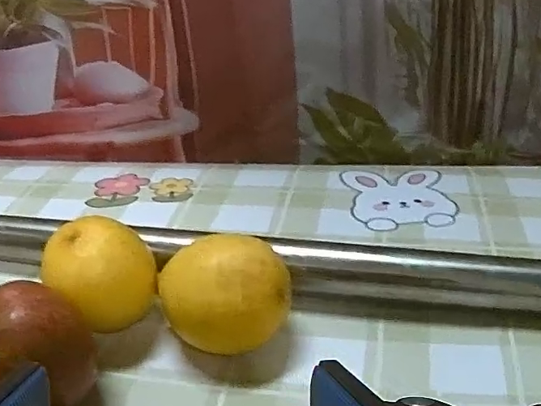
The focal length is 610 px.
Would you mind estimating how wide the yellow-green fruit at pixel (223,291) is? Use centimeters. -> 5.9cm
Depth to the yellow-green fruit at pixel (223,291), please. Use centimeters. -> 25.8cm
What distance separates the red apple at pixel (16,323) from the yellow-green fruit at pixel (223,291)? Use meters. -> 0.088m
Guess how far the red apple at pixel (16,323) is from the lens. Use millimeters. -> 233mm
